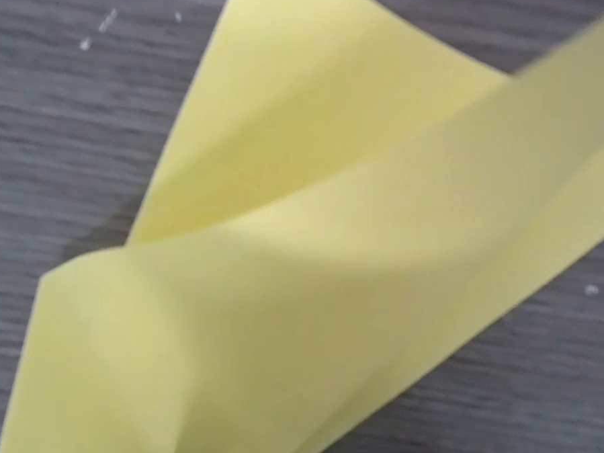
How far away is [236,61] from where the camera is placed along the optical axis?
0.08 metres

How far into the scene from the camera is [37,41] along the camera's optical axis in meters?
0.08

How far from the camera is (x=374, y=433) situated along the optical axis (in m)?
0.09

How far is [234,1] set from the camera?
0.08 metres

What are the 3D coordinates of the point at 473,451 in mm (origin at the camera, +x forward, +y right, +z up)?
(93, 36, -44)

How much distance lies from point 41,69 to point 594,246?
10.4cm

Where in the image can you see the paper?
(330,251)

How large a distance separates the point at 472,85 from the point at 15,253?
0.288 ft

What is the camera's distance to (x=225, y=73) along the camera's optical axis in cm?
7.8

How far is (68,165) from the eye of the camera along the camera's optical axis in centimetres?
8.3

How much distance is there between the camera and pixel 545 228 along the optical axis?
0.268 feet

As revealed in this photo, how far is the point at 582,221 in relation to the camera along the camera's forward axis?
0.267 ft

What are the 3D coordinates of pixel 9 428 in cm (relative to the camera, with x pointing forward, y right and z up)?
(9.6, -6.0, -3.9)

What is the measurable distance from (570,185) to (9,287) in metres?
0.11
